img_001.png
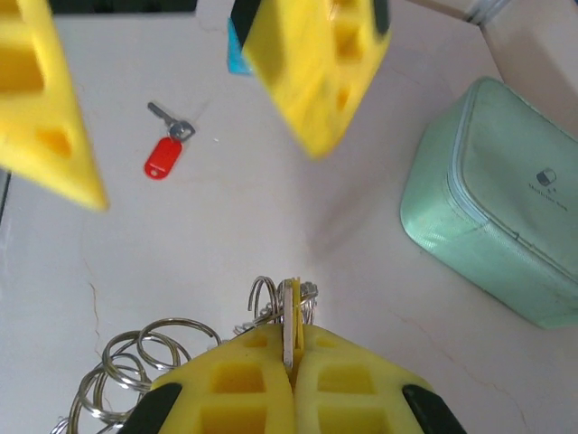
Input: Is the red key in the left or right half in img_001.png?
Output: Left
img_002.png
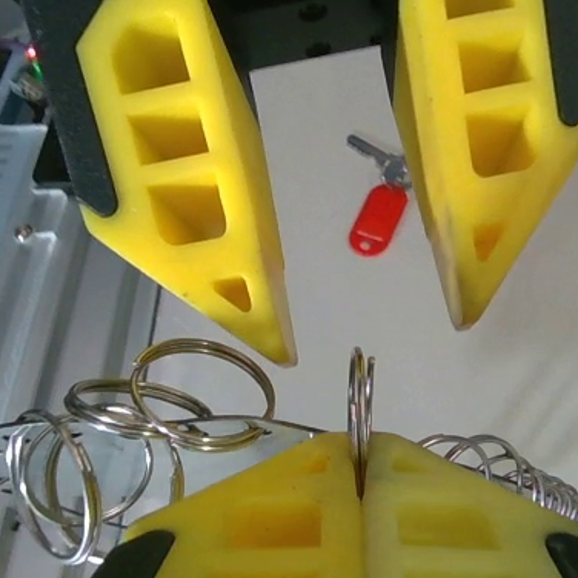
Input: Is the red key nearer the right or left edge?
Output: Right
